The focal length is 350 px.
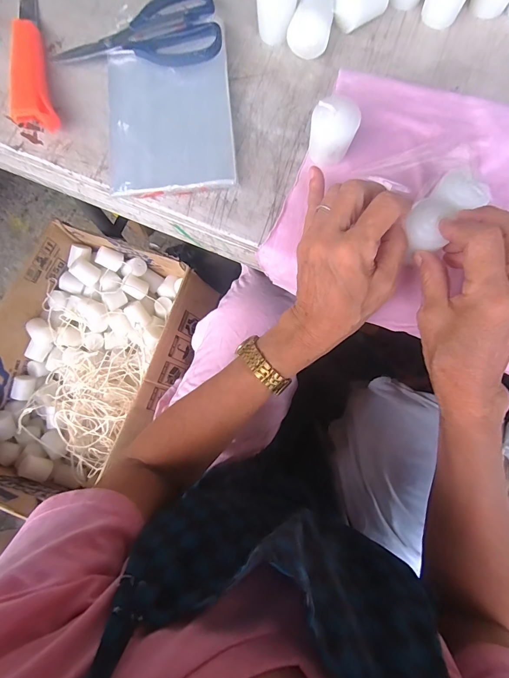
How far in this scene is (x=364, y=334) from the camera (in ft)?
2.633

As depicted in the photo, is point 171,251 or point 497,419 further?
point 171,251

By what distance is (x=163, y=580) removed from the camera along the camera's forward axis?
0.593 feet

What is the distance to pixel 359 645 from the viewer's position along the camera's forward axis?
0.174 metres

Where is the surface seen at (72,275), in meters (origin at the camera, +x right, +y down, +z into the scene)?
(-0.348, -0.121, 0.660)

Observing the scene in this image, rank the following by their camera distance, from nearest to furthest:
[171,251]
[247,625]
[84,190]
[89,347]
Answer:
[247,625] → [84,190] → [89,347] → [171,251]

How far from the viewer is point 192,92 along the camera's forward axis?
33.2cm

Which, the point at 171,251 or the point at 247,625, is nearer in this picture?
the point at 247,625

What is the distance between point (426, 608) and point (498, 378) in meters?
0.154

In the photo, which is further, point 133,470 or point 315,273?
point 133,470

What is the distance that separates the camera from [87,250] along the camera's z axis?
0.668 metres

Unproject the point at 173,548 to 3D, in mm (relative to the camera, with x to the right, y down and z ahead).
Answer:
(-48, 124, 205)

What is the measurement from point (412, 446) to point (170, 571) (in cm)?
30.2

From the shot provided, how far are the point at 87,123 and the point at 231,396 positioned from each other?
29.4cm

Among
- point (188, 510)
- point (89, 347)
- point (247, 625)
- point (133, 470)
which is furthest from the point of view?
point (89, 347)

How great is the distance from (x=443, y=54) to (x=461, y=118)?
8.3 cm

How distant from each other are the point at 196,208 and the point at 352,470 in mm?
354

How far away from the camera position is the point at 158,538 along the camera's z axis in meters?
0.214

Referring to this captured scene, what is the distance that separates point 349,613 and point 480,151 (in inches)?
14.51

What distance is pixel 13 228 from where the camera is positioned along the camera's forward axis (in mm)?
1131

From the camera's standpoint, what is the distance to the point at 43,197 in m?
1.142

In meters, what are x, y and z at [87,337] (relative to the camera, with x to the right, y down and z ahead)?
(-0.320, -0.002, 0.662)

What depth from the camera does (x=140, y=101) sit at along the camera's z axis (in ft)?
1.088
